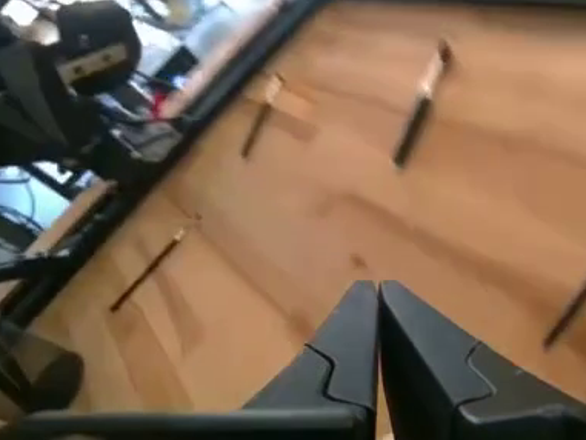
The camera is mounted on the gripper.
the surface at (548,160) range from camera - 339mm.
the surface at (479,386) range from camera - 61mm.
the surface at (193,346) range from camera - 453mm.
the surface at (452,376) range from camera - 64mm.
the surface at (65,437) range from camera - 35mm.
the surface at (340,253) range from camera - 410mm.
